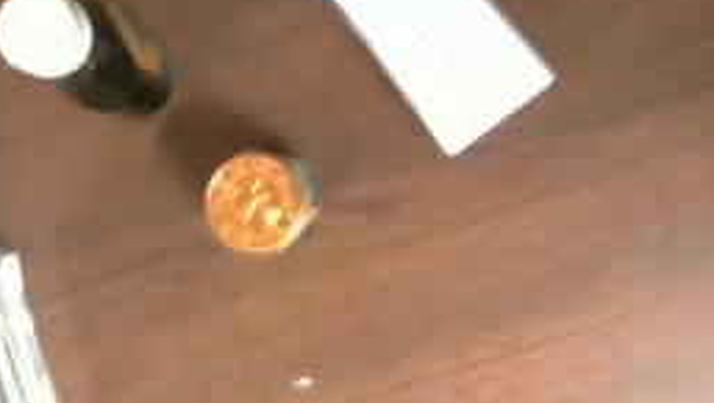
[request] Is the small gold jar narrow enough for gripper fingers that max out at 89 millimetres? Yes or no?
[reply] yes
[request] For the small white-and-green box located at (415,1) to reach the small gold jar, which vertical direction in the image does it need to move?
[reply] down
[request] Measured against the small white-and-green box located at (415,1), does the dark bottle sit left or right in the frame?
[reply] left
